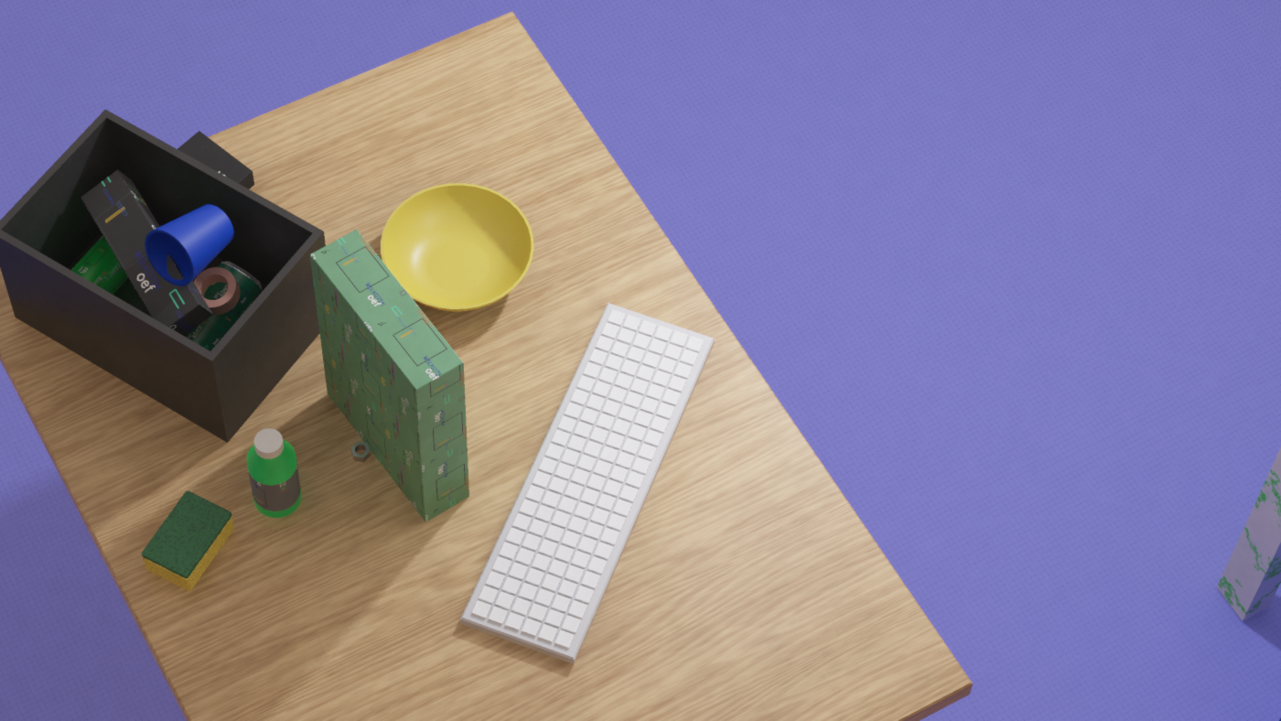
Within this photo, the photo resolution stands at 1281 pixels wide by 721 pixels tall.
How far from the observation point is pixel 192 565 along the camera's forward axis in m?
2.883

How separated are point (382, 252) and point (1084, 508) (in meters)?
1.391

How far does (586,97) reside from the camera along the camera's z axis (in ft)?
14.518

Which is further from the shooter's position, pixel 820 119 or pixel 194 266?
pixel 820 119

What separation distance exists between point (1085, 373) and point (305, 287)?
1.589m

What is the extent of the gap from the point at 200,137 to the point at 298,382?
1.132 ft

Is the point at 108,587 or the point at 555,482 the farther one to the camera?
the point at 108,587

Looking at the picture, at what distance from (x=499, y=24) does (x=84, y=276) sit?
620 mm

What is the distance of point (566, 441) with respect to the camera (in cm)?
300.1

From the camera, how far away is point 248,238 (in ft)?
10.014

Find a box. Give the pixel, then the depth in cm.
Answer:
[392,374], 277.4 cm

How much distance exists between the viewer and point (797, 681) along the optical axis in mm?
2873

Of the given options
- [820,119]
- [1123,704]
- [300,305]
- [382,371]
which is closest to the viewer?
[382,371]

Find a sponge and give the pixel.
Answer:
(188, 541)

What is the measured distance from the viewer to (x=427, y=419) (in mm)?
2788

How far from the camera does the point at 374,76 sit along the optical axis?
3285mm

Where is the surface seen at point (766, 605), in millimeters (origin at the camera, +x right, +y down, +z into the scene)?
(135, 263, 2920)

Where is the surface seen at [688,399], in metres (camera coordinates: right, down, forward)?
(0.054, 0.044, 3.044)

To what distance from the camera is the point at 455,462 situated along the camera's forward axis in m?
2.897
